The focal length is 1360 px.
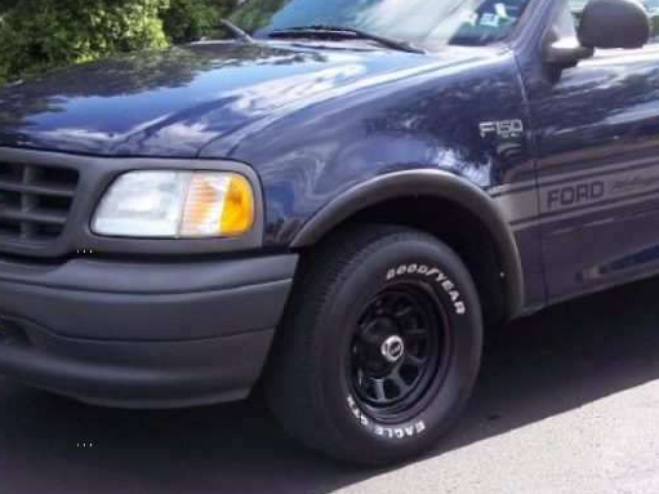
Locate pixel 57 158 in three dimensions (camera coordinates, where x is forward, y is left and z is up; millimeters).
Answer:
(4379, 856, 281)

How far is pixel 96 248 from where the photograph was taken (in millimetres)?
4255

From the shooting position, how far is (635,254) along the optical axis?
5419 mm

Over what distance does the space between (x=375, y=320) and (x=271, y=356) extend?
1.39ft

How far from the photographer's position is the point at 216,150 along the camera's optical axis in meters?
4.26

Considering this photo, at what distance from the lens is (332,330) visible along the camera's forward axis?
442 cm

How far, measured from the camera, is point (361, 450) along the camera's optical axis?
182 inches

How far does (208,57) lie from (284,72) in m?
0.53

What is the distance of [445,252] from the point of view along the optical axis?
15.6ft

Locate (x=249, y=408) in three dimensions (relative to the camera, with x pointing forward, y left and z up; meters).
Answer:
(5.49, 0.32, -0.65)

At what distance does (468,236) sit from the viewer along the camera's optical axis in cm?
502

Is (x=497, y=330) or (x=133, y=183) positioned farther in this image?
(x=497, y=330)

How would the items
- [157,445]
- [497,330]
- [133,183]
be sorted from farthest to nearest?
[497,330] → [157,445] → [133,183]

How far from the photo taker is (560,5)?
5.22 m

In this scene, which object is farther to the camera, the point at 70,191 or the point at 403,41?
the point at 403,41

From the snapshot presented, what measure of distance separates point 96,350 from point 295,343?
639mm

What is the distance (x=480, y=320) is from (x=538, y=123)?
2.50ft

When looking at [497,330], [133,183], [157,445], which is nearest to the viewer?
[133,183]

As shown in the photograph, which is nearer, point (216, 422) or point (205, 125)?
point (205, 125)

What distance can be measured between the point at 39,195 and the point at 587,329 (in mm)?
3074

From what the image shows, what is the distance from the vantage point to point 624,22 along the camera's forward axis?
497cm

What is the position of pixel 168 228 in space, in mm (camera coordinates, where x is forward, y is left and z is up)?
(4226, 493, 55)

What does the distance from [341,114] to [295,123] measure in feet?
0.56
